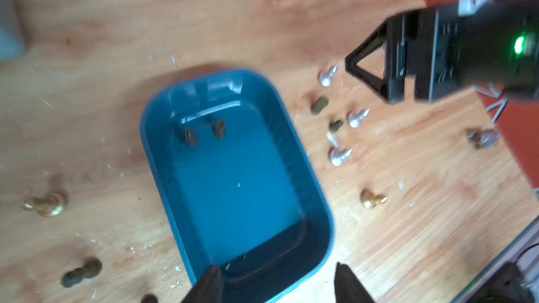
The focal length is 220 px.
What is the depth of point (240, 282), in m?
0.272
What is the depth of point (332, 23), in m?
0.408
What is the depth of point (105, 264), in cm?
24.8
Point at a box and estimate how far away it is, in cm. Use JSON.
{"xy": [236, 193], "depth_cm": 29.6}
